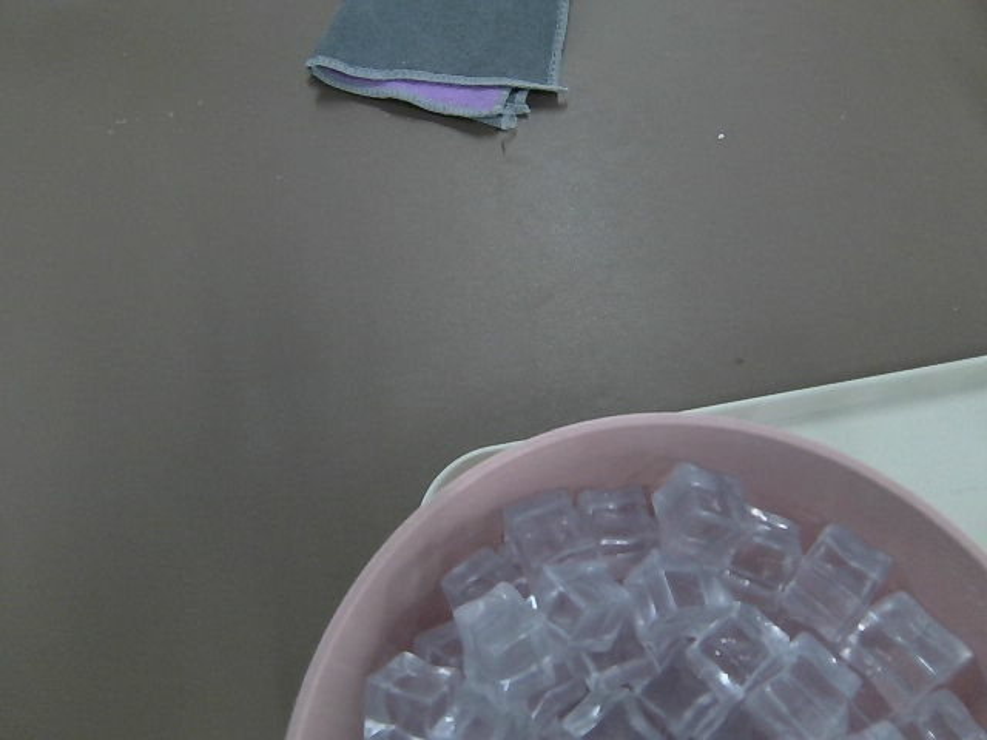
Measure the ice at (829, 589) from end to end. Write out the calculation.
Actual span ~ 3.1 cm
Edge pixels: (806, 626), (861, 541)
Apparent span = sqrt((861 - 806)**2 + (626 - 541)**2) = 101 px
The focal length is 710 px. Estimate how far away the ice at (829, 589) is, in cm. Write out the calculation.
Distance from the camera = focal length * actual span / apparent span = 710 * 3.1 / 101 = 21.8 cm
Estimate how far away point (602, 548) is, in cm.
22.4
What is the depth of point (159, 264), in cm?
35.2
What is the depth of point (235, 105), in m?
0.39
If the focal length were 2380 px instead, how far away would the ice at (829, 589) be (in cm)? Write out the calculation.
Distance from the camera = focal length * actual span / apparent span = 2380 * 3.1 / 101 = 73.0 cm
